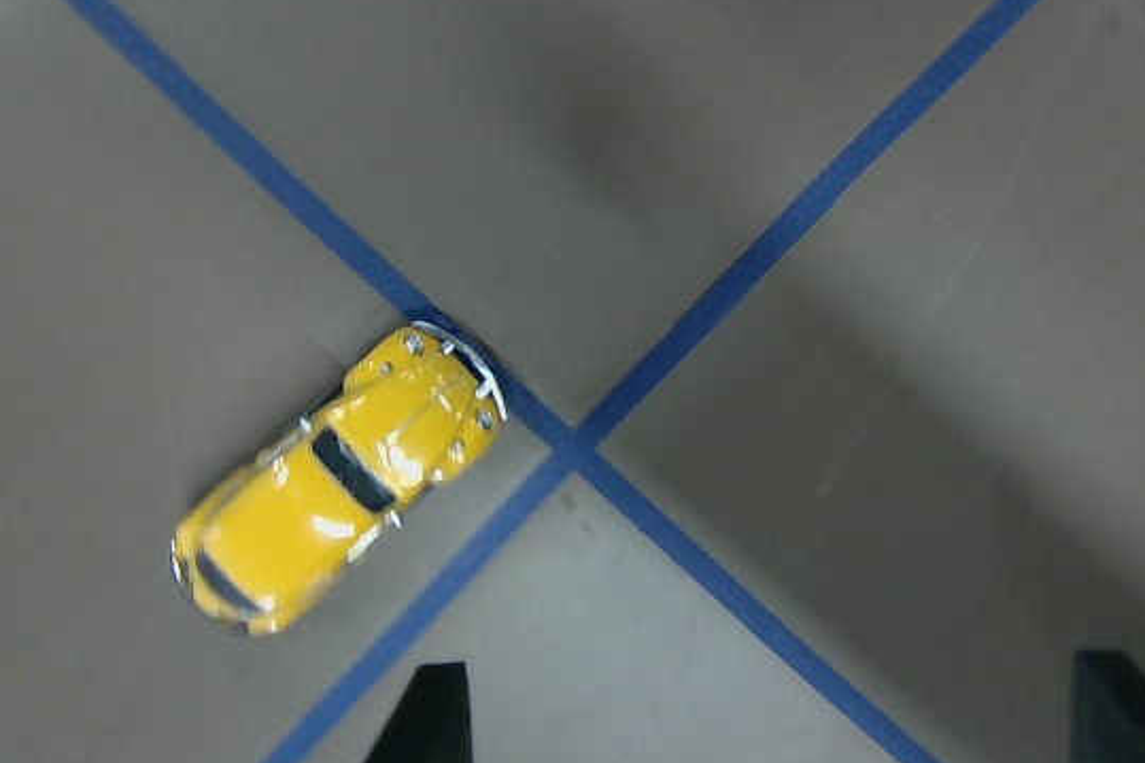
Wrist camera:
<question>In the real world, how long is the car seen at (262, 549)?</question>
<answer>Approximately 0.118 meters.</answer>
<question>how wide would u say the car seen at (262, 549) is</question>
<answer>0.041 meters wide.</answer>
